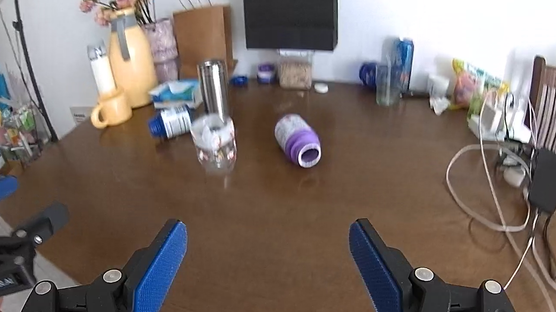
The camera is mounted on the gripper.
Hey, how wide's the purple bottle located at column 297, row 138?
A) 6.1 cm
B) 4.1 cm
A

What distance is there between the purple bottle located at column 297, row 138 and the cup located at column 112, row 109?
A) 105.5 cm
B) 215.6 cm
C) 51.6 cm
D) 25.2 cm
C

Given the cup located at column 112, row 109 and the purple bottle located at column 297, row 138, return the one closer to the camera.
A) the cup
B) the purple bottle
B

